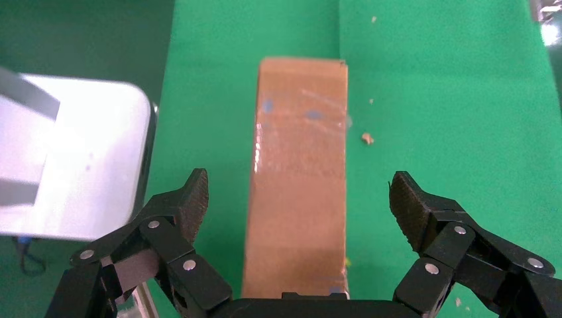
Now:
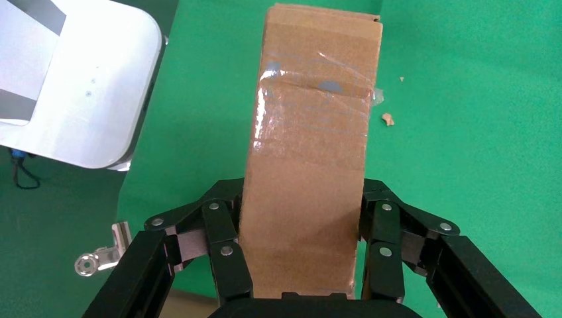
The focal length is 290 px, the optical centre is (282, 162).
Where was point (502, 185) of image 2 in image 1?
[482, 177]
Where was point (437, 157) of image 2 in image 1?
[417, 163]
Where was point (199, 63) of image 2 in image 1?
[191, 119]
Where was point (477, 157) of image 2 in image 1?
[453, 156]
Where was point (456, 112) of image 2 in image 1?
[424, 121]
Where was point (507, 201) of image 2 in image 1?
[490, 190]
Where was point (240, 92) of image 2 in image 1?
[231, 138]
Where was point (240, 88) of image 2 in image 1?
[230, 134]
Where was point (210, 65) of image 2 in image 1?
[201, 119]
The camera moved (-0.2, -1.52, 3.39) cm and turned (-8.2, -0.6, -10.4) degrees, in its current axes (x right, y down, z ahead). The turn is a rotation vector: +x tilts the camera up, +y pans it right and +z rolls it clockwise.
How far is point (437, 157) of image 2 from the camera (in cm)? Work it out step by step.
Same point in image 1: (417, 163)
Lens distortion: small
Corrected for the turn = (417, 163) rotated by (8.2, 0.6, 10.4) degrees = (423, 146)
Parallax in x = 423 − 437 = -14 px
Pixels from centre = 423 − 282 = 141 px
Depth = (focal length × move right − pixels from centre × move ahead) / parallax = (290 × (-0.2) − 141 × 3.39) / (-14) = (-58 − 477.99) / (-14) = -535.99 / (-14) = 38.3 cm
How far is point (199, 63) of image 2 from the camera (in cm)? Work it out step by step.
Same point in image 1: (191, 119)
Lens distortion: small
Corrected for the turn = (191, 119) rotated by (8.2, 0.6, 10.4) degrees = (204, 60)
Parallax in x = 204 − 199 = 5 px, too small to triangulate
Depth ≈ 38.6 cm
